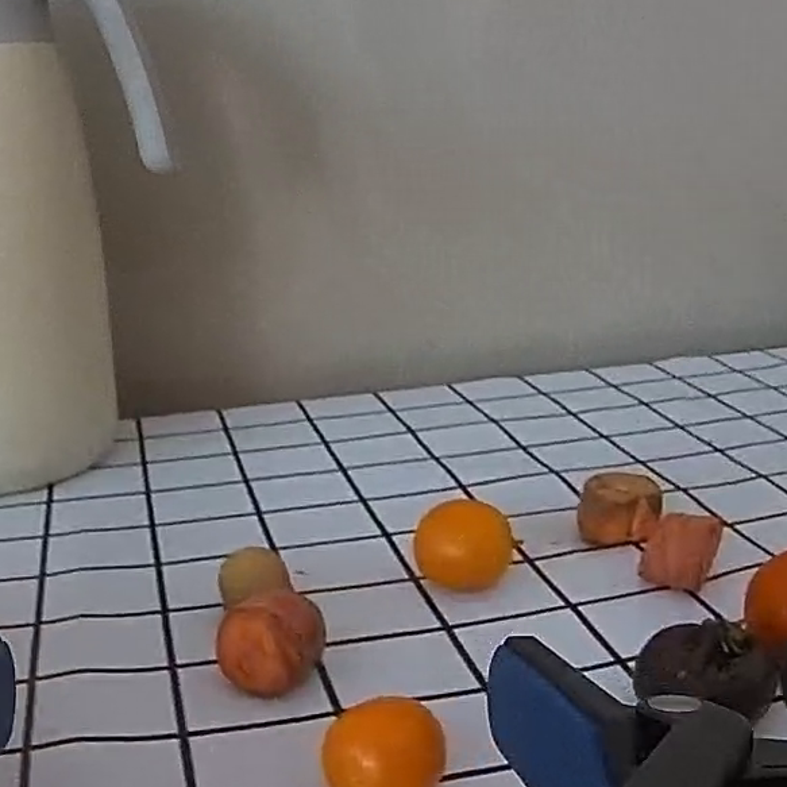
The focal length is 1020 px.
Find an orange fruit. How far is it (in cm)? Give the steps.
Position in the image: (384, 755)
Edge pixels: (321, 776), (446, 740)
Size in pixels = sqrt((446 - 321)**2 + (776 - 740)**2) = 130 px
Physical size ~ 3.3 cm
Depth = focal length * physical size / size in pixels = 1020 * 3.3 / 130 = 25.9 cm
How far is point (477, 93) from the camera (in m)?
0.598
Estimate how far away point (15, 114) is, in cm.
44.6
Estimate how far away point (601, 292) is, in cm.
64.2
